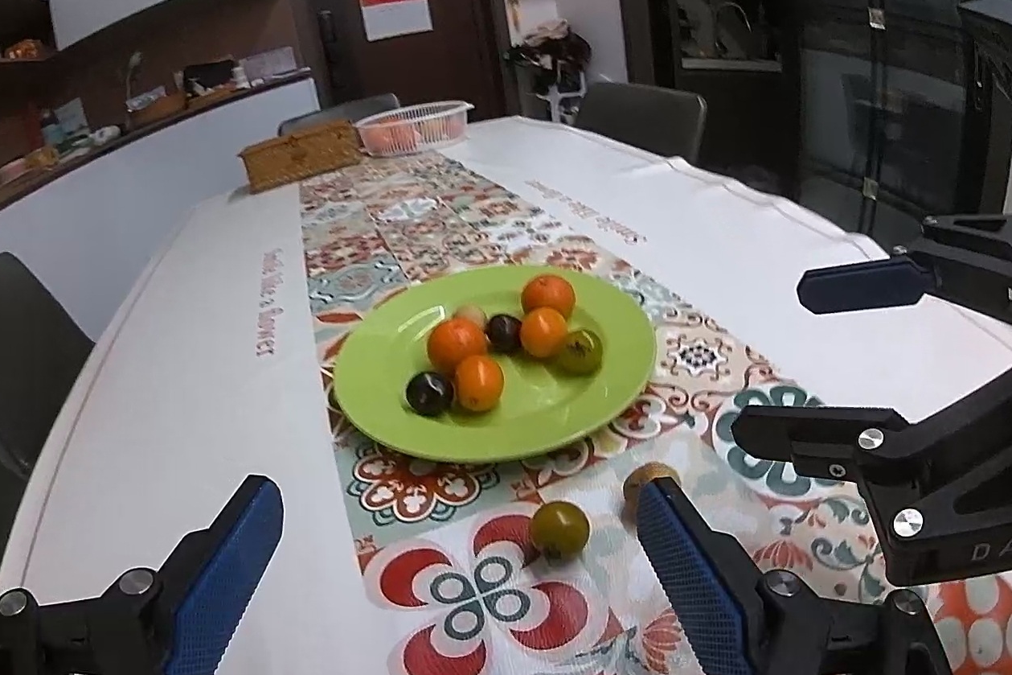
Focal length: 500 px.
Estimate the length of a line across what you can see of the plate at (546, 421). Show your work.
True size ≈ 21.5 cm
Opposite edges: (335, 364), (654, 364)
Apparent size = 654 − 335 = 319 px
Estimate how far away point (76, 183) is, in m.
1.243
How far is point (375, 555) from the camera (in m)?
0.234
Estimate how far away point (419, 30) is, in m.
2.116
